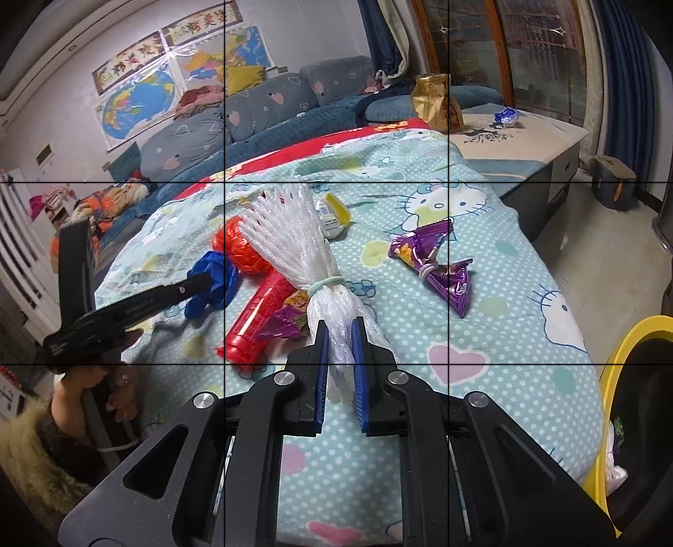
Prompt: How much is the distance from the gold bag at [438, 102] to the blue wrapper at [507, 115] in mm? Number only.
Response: 359

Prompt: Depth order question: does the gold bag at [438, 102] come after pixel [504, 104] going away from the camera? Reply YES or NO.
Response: NO

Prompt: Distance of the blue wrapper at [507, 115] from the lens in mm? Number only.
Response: 796

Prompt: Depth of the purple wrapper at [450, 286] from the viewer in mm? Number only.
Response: 169

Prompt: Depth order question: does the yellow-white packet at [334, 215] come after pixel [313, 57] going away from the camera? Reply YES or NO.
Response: NO

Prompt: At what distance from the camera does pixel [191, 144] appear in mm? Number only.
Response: 2001

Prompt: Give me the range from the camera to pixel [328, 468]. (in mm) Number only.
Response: 113

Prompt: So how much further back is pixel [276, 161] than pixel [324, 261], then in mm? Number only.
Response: 420

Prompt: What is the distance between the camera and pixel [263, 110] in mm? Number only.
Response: 2172

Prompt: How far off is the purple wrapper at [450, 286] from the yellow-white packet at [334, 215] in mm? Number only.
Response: 142

